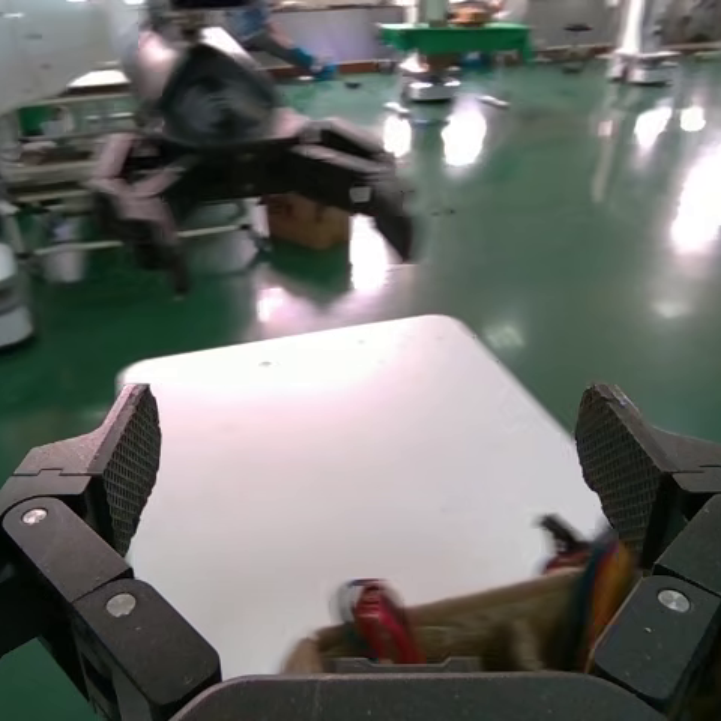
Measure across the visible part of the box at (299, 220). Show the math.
Actual span: about 37.9 cm
Edge pixels: (267, 212), (349, 233)
Span in the image = sqrt((349 - 267)^2 + (233 - 212)^2) = 85 px
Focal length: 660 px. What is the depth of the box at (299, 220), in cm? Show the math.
Distance from the camera = focal length * actual span / span in the image = 660 * 37.9 / 85 = 294.3 cm
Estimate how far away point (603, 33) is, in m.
5.90
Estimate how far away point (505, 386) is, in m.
0.92
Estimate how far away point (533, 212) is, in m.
3.22
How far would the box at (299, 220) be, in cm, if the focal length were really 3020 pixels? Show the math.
Distance from the camera = focal length * actual span / span in the image = 3020 * 37.9 / 85 = 1346.6 cm
